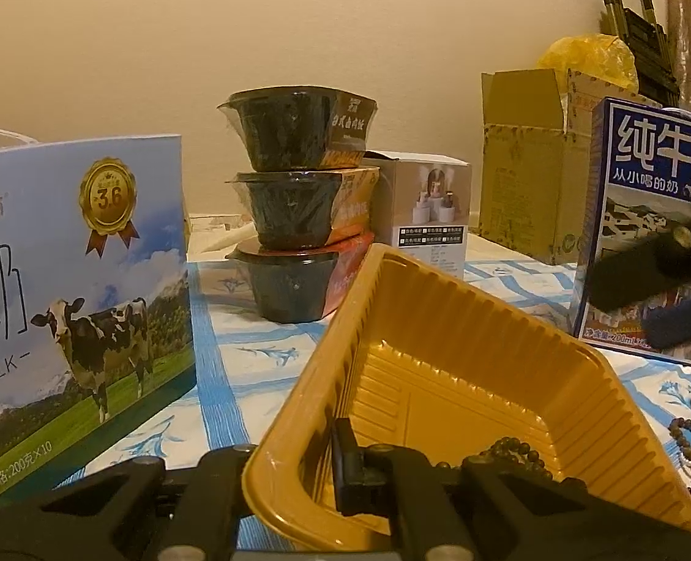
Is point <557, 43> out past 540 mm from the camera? yep
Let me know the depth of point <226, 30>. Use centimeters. 96 cm
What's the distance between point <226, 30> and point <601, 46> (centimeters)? 108 cm
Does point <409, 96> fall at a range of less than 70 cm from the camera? nope
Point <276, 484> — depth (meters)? 0.10 m
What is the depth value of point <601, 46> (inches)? 44 in
